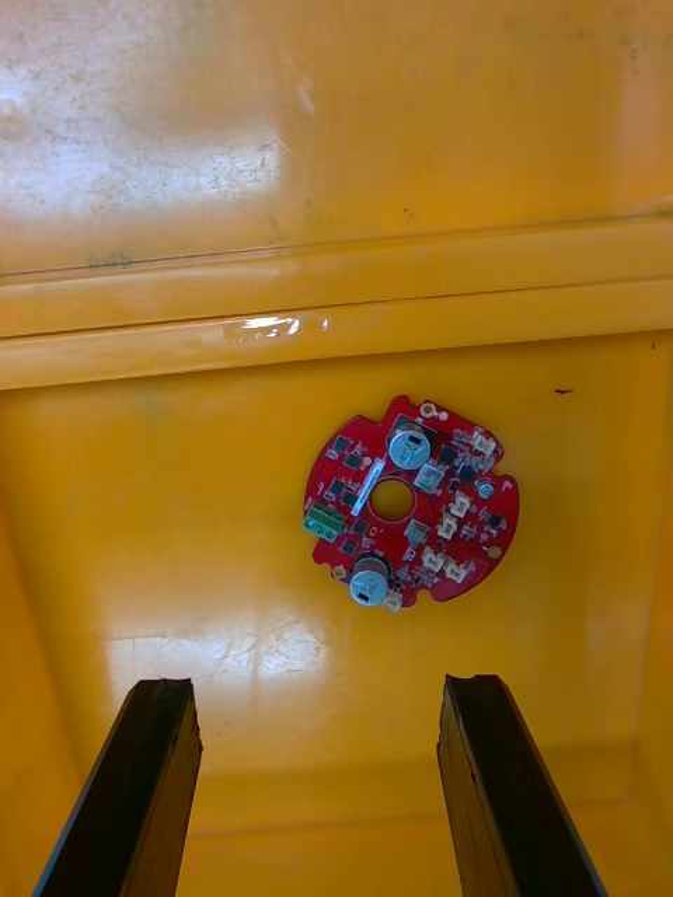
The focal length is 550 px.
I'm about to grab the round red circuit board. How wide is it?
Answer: around 9.1 centimetres
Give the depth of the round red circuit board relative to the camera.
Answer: around 23.6 centimetres
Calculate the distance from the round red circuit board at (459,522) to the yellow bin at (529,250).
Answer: around 12.0 centimetres
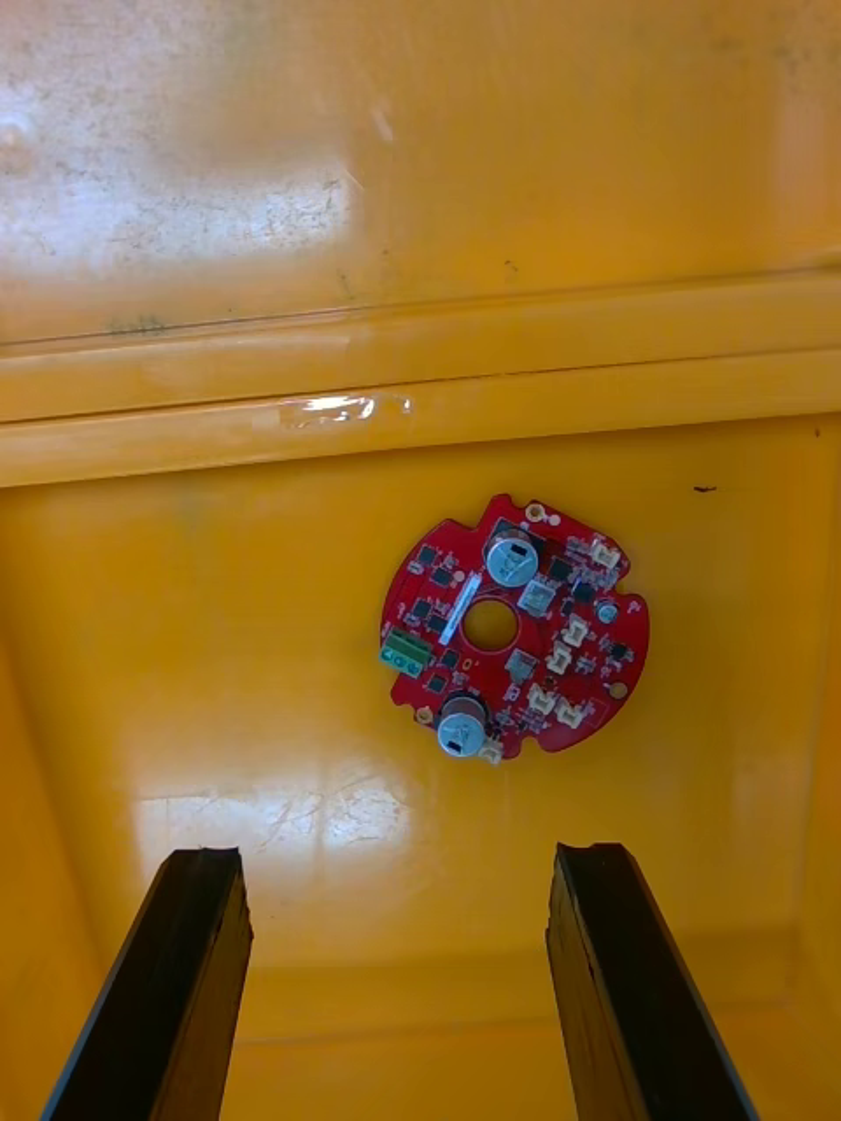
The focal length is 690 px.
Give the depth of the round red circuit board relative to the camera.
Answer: around 23.6 centimetres
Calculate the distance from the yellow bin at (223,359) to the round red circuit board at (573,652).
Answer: around 14.9 centimetres
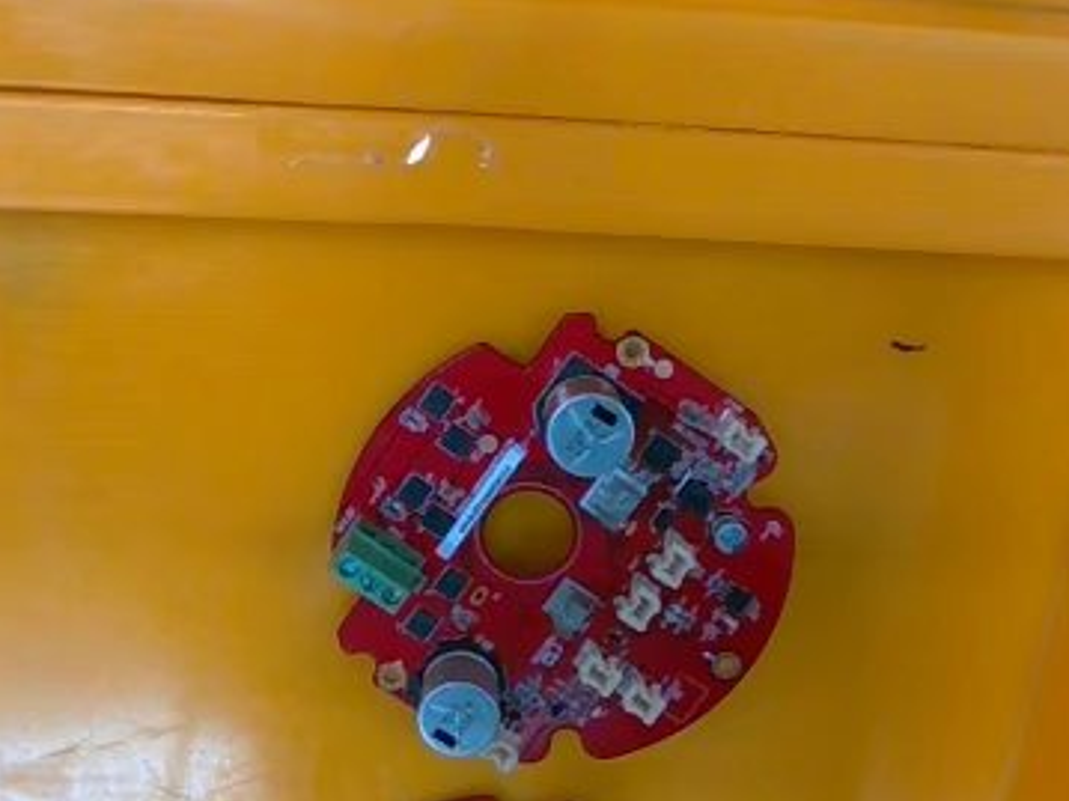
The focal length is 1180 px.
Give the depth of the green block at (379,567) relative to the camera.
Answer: around 22.6 centimetres
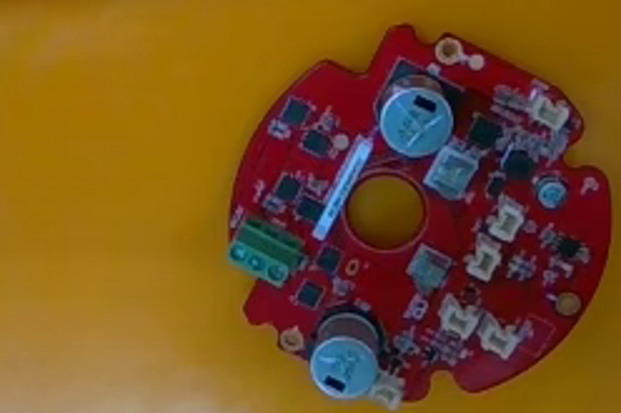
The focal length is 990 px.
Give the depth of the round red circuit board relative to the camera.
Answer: around 23.7 centimetres
